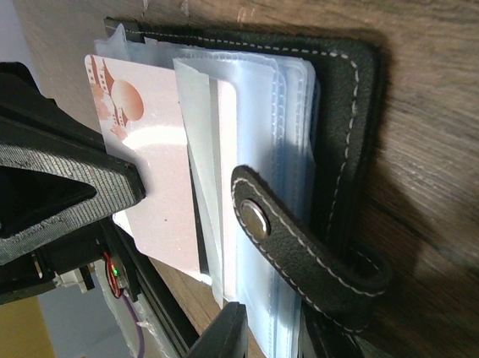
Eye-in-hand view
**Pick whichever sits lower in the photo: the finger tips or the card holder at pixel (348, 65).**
The finger tips.

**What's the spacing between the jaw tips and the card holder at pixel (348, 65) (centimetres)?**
Around 7.0 cm.

